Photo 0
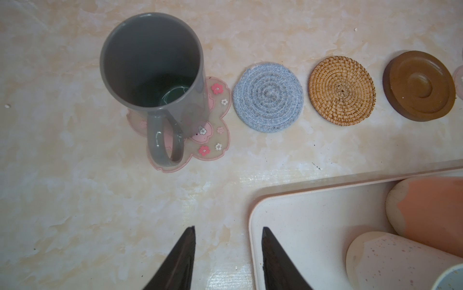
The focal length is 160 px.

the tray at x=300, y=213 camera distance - 22.4 centimetres
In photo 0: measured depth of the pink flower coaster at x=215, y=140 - 23.8 centimetres
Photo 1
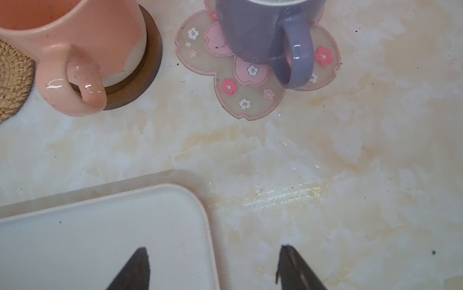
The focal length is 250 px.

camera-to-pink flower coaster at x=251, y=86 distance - 23.1 centimetres
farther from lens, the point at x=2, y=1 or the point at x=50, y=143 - the point at x=50, y=143
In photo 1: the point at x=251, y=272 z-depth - 20.5 centimetres
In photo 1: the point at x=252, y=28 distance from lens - 17.0 centimetres
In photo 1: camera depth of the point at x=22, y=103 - 22.4 centimetres
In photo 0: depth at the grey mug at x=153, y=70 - 18.6 centimetres
